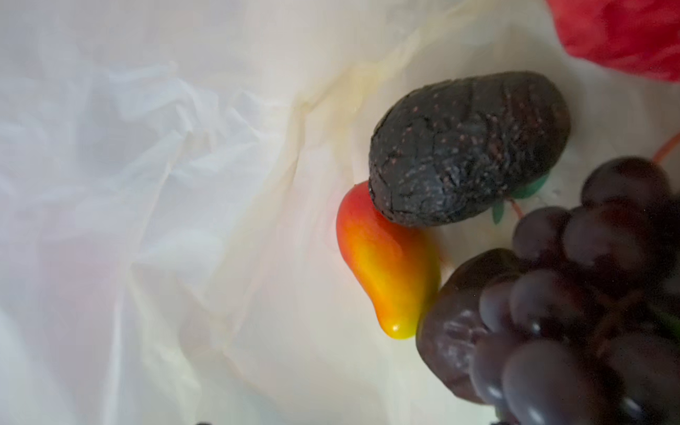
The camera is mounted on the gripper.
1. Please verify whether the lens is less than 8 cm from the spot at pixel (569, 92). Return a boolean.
False
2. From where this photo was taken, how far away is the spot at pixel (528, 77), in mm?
Approximately 121 mm
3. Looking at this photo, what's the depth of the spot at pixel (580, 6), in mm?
Approximately 77 mm
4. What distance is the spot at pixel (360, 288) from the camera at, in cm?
Approximately 20.3 cm
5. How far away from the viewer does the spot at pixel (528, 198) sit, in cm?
Approximately 15.0 cm
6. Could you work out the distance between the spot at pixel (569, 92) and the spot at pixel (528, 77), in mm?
Approximately 20 mm
